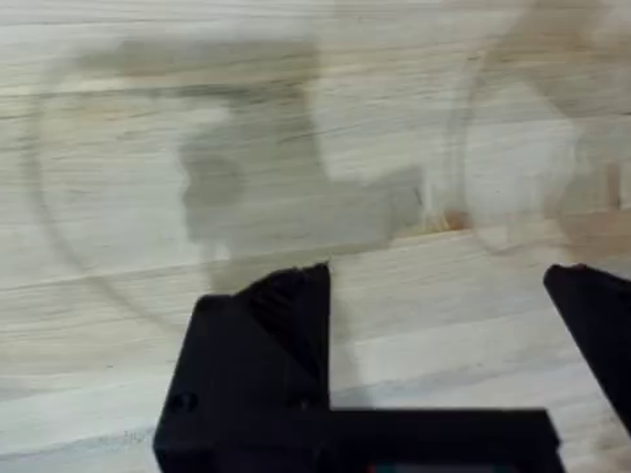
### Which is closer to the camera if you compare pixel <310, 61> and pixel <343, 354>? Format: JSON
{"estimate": "pixel <310, 61>"}

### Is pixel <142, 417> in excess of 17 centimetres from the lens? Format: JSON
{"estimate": true}

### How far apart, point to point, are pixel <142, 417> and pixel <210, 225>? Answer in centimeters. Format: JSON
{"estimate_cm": 17.6}

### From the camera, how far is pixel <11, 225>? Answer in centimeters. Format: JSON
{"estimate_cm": 36.0}

